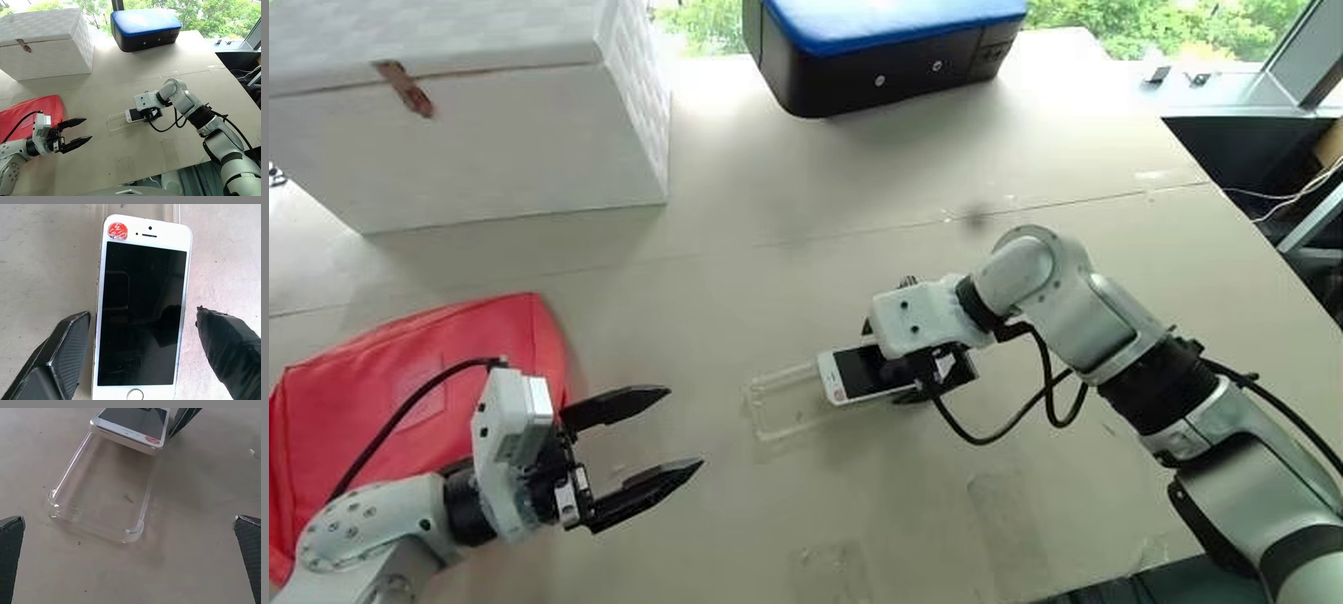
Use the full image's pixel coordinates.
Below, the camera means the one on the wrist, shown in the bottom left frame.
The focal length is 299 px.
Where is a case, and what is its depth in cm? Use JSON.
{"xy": [102, 490], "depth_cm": 19.8}
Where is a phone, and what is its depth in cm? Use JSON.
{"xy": [131, 418], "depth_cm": 22.9}
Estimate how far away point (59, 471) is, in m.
0.20
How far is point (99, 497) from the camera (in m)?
0.19
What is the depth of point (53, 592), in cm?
13.9
